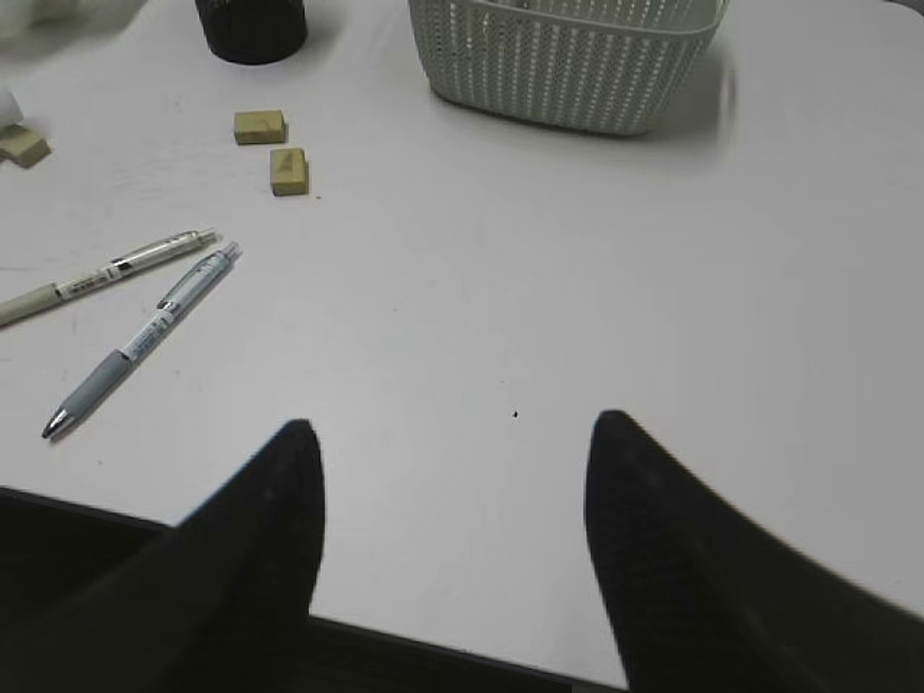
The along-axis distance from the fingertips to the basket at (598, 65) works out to three hundred sixty-six millimetres.
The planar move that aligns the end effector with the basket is ninety-four millimetres right and thirty-four millimetres up.
